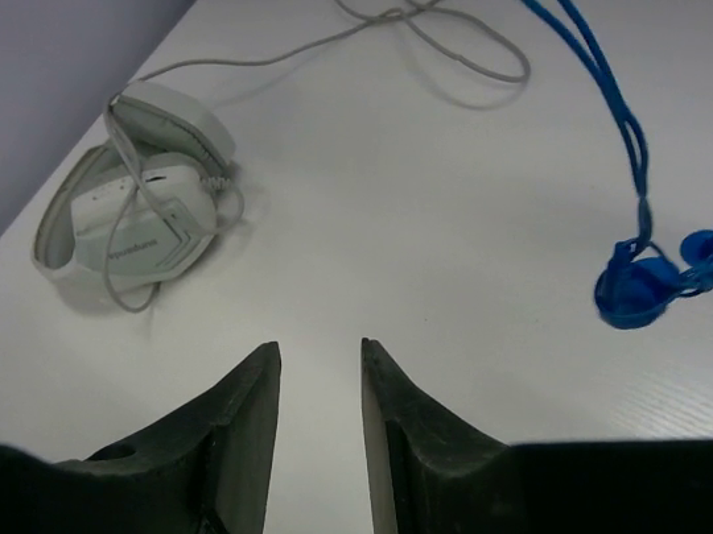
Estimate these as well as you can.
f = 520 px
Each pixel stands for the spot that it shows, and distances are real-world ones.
What distance is there between the spot at 338,448 and the spot at 394,32? ~363 millimetres.
how much behind the spot at 394,32 is the spot at 75,46 ~159 millimetres.
Say the depth of the spot at 642,91. ~345 millimetres.
Tell me the distance from the viewpoint to the spot at 210,234. ~398 millimetres.
Identify whichever of the spot at 202,354 and the spot at 338,448 lies farther from the camera. The spot at 202,354.
